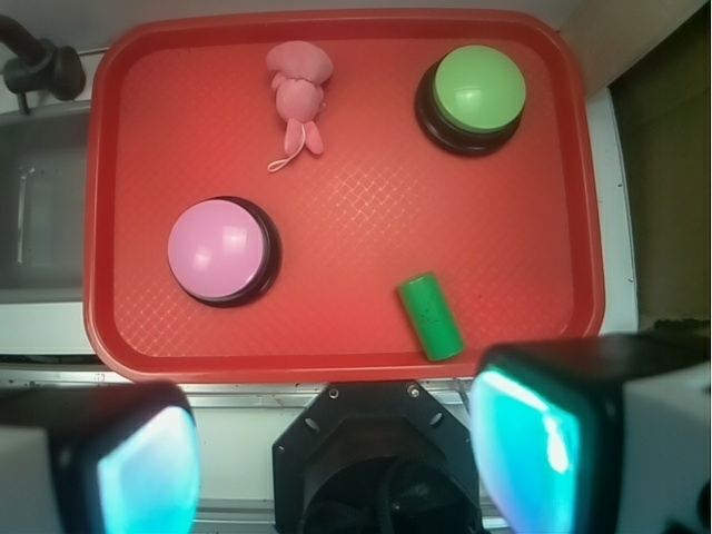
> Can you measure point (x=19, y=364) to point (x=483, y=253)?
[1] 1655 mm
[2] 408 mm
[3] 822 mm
[2]
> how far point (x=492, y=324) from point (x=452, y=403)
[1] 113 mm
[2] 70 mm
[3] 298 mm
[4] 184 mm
[2]
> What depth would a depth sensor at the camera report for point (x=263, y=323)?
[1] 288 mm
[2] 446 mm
[1]
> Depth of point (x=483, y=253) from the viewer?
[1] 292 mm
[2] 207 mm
[1]
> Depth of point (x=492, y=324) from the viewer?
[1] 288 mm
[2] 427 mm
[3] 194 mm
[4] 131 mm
[1]
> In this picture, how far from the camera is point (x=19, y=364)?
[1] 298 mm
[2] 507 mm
[1]
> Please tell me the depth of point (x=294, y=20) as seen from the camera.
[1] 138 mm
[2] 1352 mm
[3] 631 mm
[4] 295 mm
[4]
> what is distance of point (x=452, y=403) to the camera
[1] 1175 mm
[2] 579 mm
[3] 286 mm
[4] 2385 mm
[3]
